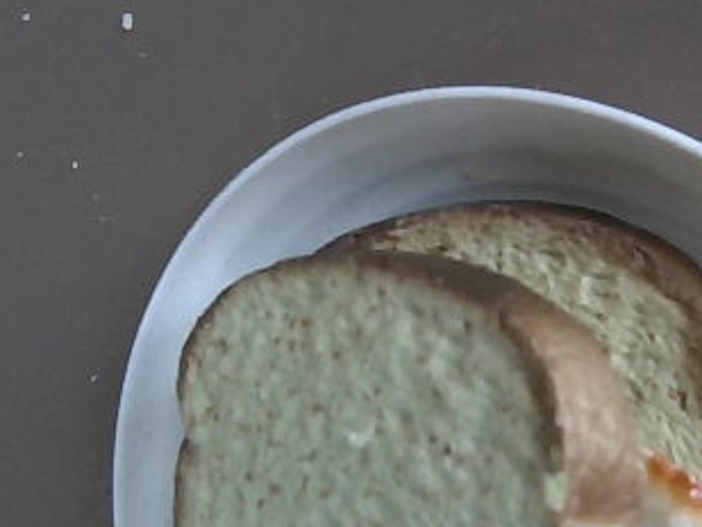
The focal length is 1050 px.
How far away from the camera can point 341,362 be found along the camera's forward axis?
0.447 feet

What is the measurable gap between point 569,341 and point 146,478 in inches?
6.37

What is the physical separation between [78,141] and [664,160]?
179 millimetres

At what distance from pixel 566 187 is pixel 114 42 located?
142mm

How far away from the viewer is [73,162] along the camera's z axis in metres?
0.30

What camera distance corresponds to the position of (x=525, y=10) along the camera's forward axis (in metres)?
0.21

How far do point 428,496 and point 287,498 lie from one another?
0.079 ft

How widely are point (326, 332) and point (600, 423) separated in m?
0.04

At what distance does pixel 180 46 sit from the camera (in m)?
0.27

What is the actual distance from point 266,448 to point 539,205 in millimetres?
79

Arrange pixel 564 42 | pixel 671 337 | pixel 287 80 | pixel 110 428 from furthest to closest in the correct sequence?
1. pixel 110 428
2. pixel 287 80
3. pixel 564 42
4. pixel 671 337

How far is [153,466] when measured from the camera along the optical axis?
0.849ft

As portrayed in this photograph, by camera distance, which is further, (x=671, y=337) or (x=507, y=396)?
(x=671, y=337)

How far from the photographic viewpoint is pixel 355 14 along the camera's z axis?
236 millimetres

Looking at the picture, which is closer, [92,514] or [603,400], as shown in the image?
[603,400]

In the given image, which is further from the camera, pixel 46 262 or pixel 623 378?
pixel 46 262

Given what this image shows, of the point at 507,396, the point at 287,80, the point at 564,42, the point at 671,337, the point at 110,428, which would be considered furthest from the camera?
the point at 110,428

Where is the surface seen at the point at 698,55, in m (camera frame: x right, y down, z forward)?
(0.064, -0.039, 0.189)

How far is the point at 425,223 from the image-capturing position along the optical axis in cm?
20.6

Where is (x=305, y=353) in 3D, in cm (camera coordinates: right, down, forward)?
(-0.6, 1.2, 14.1)

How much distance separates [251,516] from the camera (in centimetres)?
14.8

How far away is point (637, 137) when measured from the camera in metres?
0.17

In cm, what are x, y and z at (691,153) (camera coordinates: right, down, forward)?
(5.5, -1.8, 16.5)
